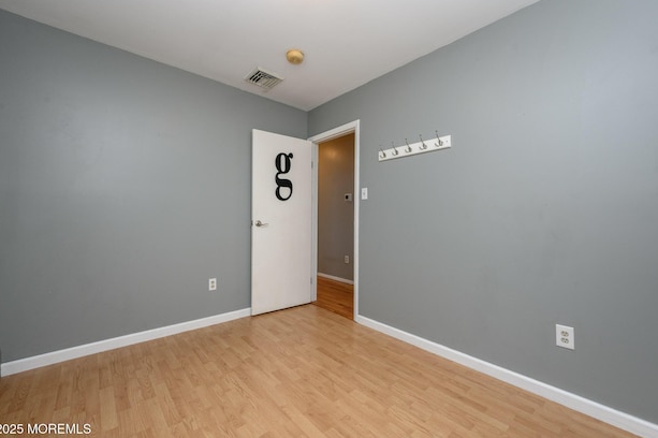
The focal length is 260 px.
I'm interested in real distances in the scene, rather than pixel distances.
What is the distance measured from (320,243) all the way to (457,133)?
10.8ft

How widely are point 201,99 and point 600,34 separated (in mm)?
2979

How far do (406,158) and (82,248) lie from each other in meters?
2.71

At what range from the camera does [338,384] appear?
5.53 ft

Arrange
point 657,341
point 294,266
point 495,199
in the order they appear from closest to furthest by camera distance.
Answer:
point 657,341, point 495,199, point 294,266

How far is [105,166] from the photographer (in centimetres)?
210

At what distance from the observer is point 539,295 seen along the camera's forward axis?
1.64 meters

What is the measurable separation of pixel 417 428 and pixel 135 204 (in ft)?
8.44

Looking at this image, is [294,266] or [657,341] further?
[294,266]

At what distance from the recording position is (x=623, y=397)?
1.37 metres

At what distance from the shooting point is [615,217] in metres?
1.41

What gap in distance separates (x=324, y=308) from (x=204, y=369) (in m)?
1.53

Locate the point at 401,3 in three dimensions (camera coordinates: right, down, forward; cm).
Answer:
(47, -139, 171)

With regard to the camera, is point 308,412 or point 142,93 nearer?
point 308,412

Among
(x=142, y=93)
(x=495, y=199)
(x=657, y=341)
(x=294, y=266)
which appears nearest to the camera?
(x=657, y=341)

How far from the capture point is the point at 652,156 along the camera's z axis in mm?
1324

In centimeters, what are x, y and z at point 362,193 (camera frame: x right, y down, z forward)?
(34, -26, 273)

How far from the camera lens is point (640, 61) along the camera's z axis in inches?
53.5

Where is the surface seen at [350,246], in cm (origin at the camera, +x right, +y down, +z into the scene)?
(35, 45, 435)

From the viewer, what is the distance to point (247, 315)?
2867mm

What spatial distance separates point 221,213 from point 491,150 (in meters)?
2.44

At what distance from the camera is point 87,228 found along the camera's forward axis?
6.65ft
